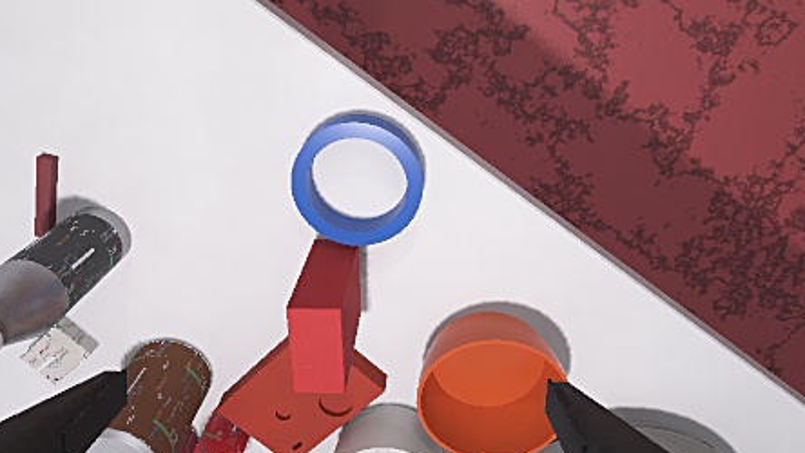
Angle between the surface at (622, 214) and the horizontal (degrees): 0 degrees
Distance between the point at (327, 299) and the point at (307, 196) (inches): 3.3 in
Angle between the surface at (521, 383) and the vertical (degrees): 89 degrees
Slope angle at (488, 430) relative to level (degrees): 78 degrees
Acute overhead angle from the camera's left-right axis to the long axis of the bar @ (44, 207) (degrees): 75 degrees
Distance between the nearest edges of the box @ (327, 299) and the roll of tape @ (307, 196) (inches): 0.3 in
